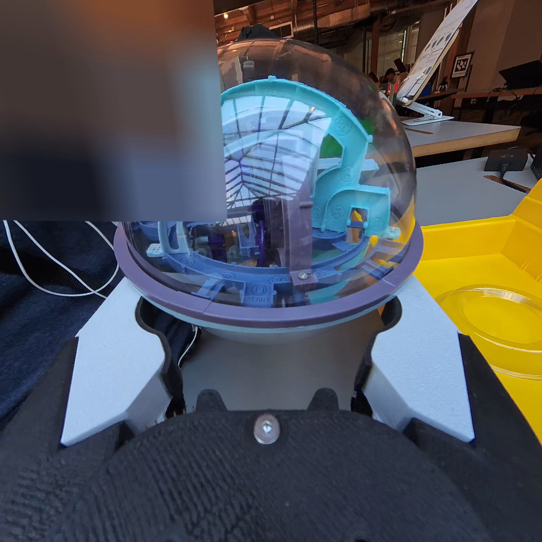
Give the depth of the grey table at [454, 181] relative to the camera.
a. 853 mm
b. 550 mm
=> b
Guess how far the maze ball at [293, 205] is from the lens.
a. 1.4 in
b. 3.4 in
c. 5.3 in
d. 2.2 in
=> b
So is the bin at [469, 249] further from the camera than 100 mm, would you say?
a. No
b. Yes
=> b
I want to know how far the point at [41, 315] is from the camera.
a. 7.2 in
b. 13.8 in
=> a
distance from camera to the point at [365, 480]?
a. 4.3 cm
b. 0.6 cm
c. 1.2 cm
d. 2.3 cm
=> a
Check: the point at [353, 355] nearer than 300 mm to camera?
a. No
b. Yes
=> b
